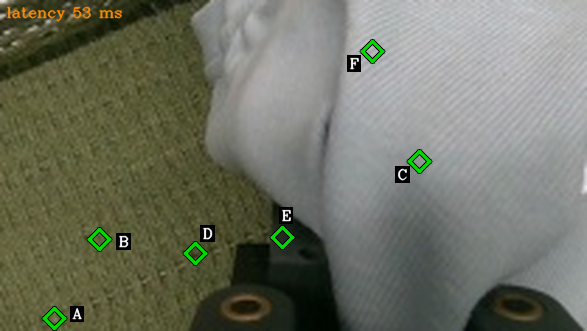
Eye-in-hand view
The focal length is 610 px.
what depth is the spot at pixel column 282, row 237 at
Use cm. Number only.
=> 9.1
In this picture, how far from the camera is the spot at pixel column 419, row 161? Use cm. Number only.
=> 7.5
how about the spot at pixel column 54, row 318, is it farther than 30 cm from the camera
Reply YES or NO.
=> YES.
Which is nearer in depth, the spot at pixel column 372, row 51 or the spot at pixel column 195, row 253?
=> spot at pixel column 372, row 51
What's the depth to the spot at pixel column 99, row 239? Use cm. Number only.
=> 41.1
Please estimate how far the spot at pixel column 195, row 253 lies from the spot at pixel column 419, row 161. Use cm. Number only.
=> 35.0
